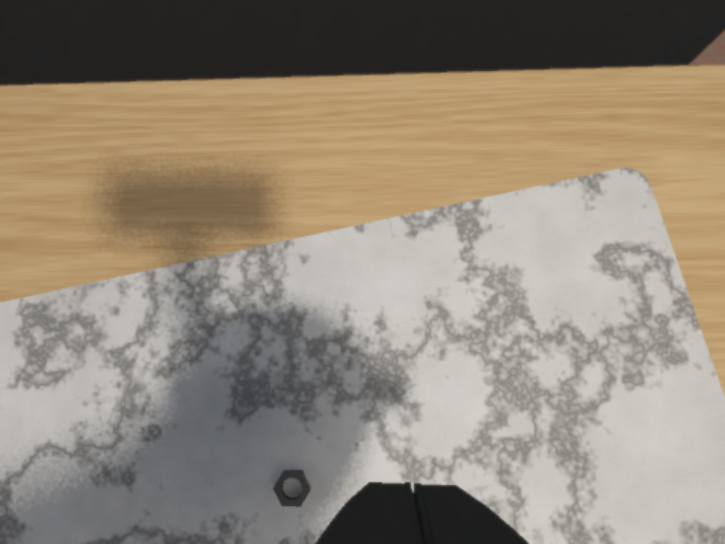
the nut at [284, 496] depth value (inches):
11.5
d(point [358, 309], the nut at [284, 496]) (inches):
4.0
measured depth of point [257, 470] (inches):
11.8
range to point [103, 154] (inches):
13.1
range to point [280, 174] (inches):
13.1
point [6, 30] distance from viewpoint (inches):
29.3
